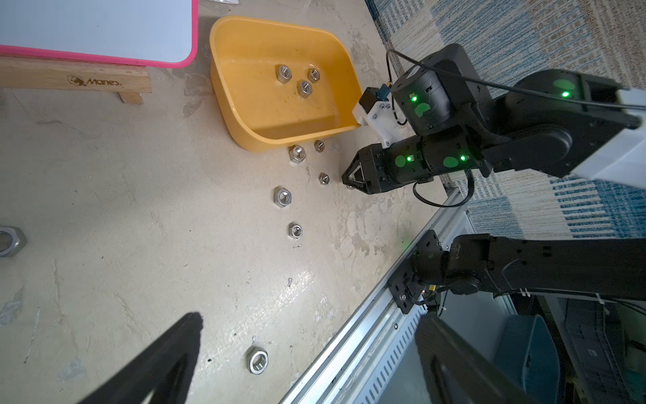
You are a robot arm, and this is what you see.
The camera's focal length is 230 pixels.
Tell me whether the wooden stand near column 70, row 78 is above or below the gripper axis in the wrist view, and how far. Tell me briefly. 85 mm up.
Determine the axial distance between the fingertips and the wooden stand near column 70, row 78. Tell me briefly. Close to 154 mm.
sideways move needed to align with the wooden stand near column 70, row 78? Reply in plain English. Roughly 209 mm to the left for the wooden stand near column 70, row 78.
